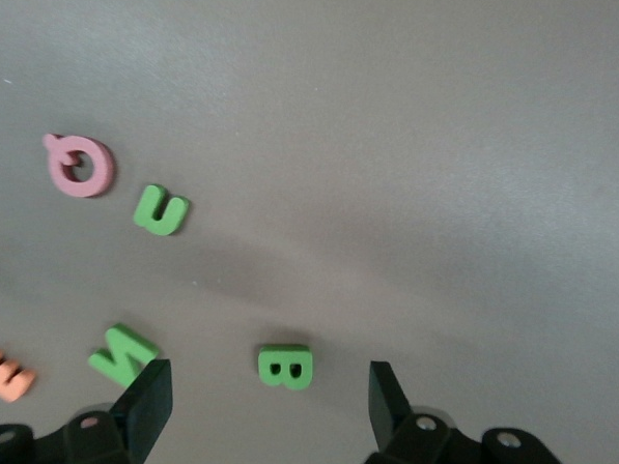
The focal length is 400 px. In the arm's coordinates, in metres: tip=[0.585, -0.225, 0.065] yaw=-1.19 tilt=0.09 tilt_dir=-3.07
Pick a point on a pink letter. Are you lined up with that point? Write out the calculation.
Pink letter: pixel (64, 149)
Where the gripper would land: (280, 322)
Error right in the picture ≈ -0.113 m
Error up in the picture ≈ 0.101 m
Picture right, in the arm's axes = (cos(yaw), sin(yaw)) = (cos(-1.19), sin(-1.19)) = (0.372, -0.928)
Picture up, in the arm's axes = (-sin(yaw), cos(yaw)) = (0.928, 0.372)
Move = error right * picture right + error up * picture up = -0.113 * (0.372, -0.928) + 0.101 * (0.928, 0.372) = (0.052, 0.142) m
New position = tip + move = (0.585, -0.225) + (0.052, 0.142) = (0.637, -0.083) m
Distance to move = sqrt(0.052^2 + 0.142^2) = 0.151 m
Lined up (within 0.02 m)? 0.151 >= 0.02, so no
